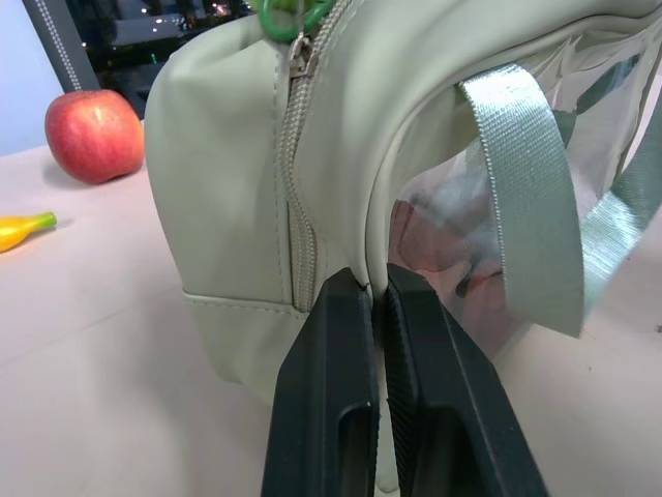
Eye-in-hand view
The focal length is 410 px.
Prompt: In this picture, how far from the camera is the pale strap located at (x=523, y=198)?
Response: Maybe 88 millimetres.

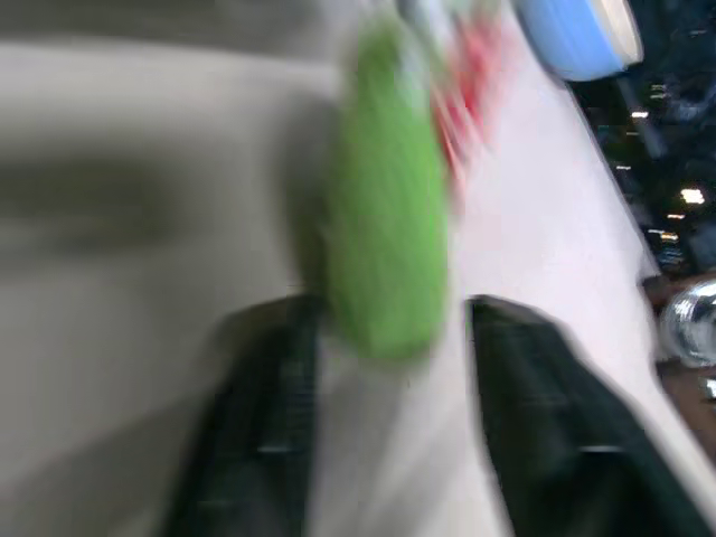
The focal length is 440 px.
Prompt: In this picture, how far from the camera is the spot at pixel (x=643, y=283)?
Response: Maybe 398 millimetres.

